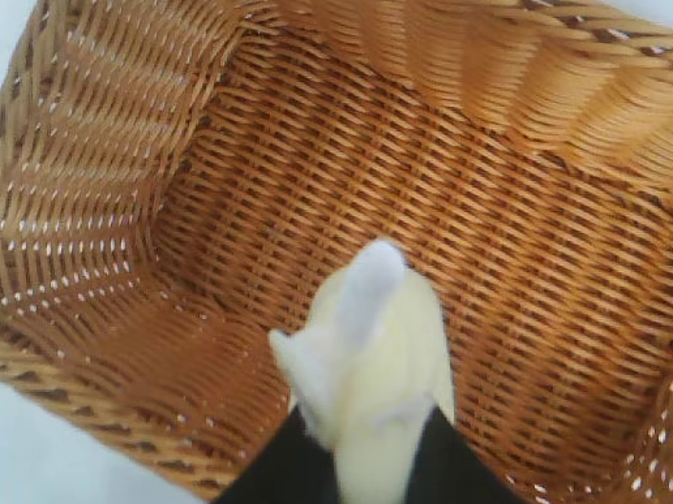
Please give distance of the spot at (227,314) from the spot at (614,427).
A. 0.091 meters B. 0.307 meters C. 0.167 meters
C.
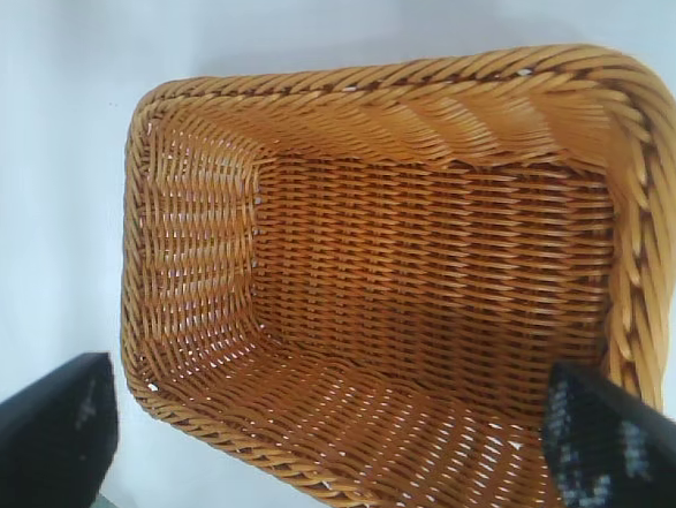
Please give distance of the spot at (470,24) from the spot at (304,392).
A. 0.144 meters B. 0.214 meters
B.
